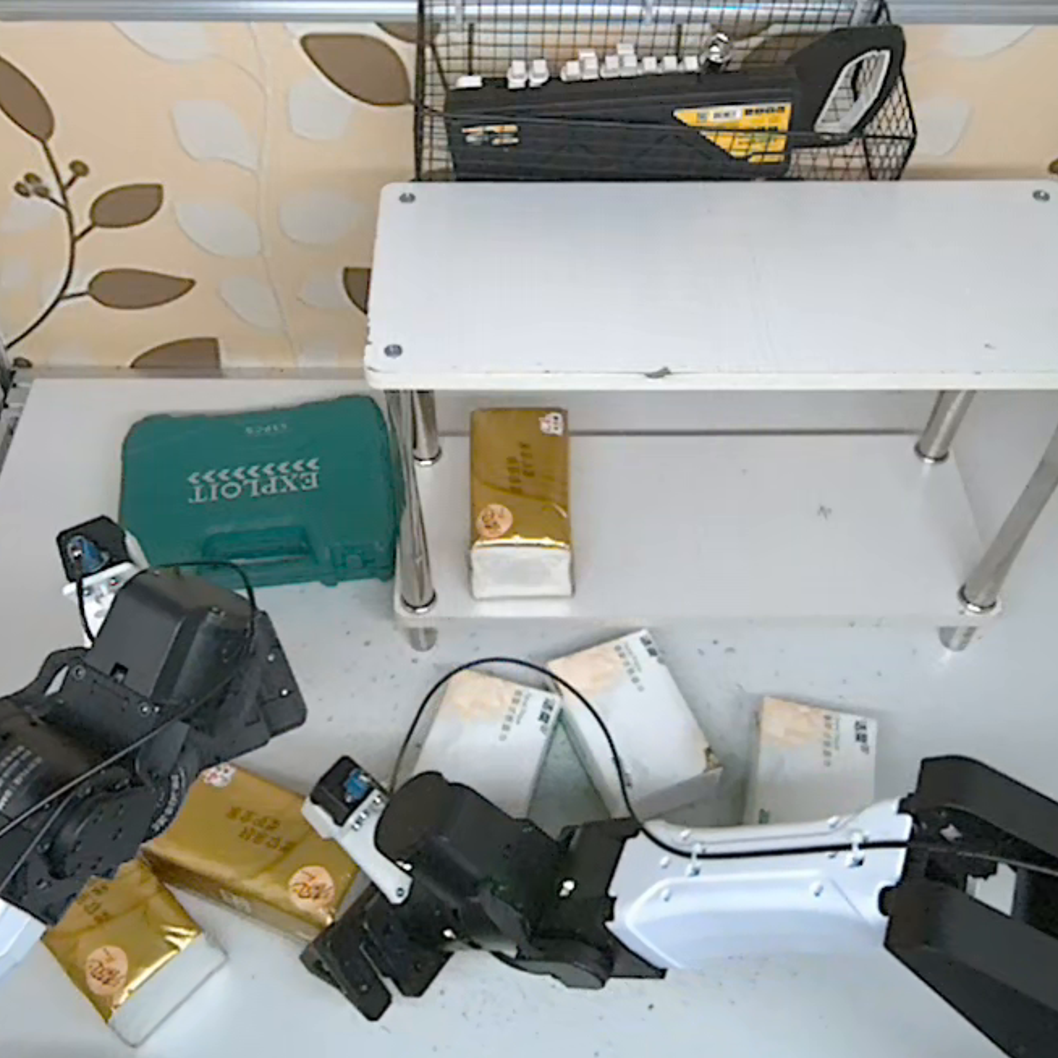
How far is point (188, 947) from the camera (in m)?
0.803
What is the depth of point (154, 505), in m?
1.065
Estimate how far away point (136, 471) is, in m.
1.090
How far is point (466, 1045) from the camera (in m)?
0.830
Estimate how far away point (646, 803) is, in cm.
90.3
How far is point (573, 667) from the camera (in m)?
0.956
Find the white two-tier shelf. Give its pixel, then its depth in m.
(778, 405), 1.233 m
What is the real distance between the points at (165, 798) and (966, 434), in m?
0.793
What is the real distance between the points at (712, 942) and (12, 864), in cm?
33.5
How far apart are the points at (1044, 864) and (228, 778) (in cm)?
56.5
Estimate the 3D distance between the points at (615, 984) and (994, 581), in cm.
49.3
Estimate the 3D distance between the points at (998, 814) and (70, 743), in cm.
39.9
